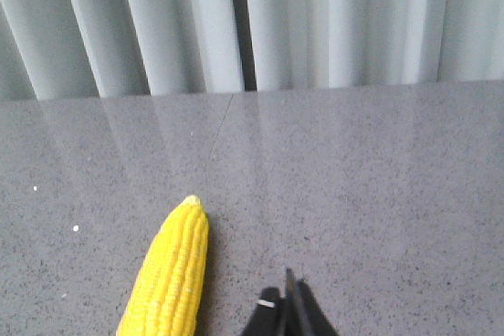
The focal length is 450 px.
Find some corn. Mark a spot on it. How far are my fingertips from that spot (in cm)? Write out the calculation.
Where the fingertips would meet: at (291, 320), depth ~ 11.7 cm
Corn: at (155, 330), depth ~ 29.0 cm
Forward = object depth - fingertip depth = 29.0 - 11.7 = 17.3 cm
Right of the fingertips ~ -8.2 cm
Down from the fingertips ~ 5.4 cm
Straight-line distance = sqrt(forward**2 + right**2 + down**2) = sqrt(17.3**2 + (-8.2)**2 + 5.4**2) = 19.9 cm
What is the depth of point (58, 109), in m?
0.718
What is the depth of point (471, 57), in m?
0.679
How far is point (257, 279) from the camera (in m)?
0.380
